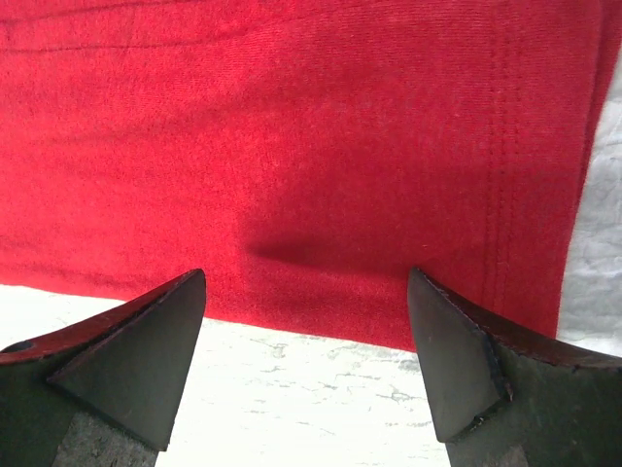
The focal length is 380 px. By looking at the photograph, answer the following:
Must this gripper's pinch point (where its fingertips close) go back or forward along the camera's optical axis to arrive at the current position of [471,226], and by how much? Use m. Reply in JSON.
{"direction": "back", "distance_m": 0.019}

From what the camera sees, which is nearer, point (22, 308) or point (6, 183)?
point (6, 183)

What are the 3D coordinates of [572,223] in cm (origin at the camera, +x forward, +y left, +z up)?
(12.2, -8.2, 0.3)

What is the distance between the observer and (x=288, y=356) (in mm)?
193

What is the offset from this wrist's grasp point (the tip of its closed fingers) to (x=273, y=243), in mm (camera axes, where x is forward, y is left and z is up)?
(10, 14, 13)

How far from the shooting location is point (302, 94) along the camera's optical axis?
0.426 ft

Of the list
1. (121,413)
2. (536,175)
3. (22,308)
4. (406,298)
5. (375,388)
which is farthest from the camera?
(22,308)

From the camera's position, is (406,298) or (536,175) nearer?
(536,175)

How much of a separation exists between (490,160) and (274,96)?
0.07 meters

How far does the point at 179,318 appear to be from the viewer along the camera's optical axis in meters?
0.12

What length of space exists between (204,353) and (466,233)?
15.7cm

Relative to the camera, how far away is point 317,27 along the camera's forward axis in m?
0.12

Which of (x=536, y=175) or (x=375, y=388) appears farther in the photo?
(x=375, y=388)

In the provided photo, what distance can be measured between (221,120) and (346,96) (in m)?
0.05

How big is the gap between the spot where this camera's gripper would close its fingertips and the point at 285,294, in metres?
0.02

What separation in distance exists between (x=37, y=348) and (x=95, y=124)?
120 mm

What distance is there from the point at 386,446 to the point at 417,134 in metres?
0.16

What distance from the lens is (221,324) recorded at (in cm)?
19.8

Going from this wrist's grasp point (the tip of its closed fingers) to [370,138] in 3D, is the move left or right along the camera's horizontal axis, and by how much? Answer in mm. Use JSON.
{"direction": "right", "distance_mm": 23}

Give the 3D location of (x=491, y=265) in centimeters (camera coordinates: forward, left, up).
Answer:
(13.4, -6.1, -1.2)

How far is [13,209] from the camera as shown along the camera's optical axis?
204 mm

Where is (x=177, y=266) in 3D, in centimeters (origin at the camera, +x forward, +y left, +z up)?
(18.3, 6.8, -1.7)

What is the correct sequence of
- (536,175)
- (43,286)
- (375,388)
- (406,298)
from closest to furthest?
(536,175) → (406,298) → (375,388) → (43,286)

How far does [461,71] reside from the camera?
0.11 meters

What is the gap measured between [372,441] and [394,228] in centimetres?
12.9

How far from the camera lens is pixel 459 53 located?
0.363 ft

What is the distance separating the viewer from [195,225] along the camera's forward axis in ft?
0.56
